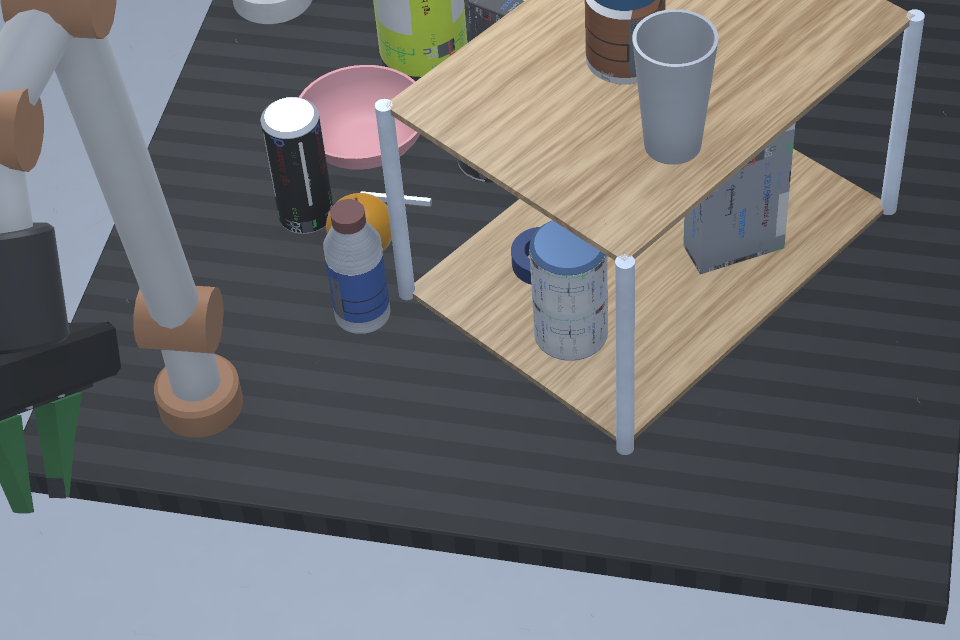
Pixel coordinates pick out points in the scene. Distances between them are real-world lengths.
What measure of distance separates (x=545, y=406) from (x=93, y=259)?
5.217ft

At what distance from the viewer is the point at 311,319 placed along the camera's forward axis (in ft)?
6.117

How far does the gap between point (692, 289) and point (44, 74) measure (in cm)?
70.4

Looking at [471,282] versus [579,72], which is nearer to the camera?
[579,72]

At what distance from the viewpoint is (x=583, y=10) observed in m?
1.760

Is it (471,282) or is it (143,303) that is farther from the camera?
(471,282)

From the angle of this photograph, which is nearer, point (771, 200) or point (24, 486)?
point (24, 486)

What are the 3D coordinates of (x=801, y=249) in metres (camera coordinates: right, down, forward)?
(0.296, -0.065, 1.878)

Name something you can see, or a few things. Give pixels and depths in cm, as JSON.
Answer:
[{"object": "bottle", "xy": [356, 269], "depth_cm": 178.4}, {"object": "cup", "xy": [674, 81], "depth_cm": 155.4}]

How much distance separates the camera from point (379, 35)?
200.3cm

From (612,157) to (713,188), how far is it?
0.086 m

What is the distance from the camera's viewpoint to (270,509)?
173.1 cm

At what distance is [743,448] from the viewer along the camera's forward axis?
1.744m

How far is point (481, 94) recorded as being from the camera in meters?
1.699

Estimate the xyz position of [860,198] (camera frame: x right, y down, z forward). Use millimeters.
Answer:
(357, -114, 1916)

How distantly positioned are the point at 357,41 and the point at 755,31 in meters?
0.522

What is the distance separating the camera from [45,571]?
283.9 centimetres

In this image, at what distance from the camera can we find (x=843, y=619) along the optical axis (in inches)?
107.05
